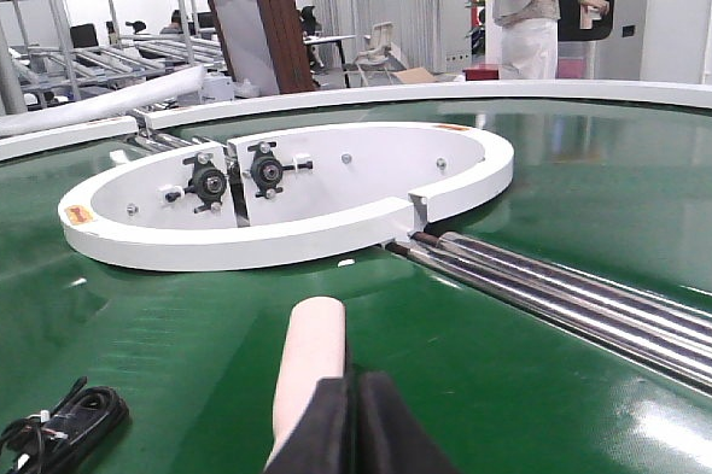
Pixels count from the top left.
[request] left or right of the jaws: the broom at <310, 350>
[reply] left
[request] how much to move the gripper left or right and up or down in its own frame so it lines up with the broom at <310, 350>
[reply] 0.9 inches to the left, 4.1 inches down
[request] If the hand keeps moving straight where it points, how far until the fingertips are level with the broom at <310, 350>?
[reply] approximately 8.7 inches
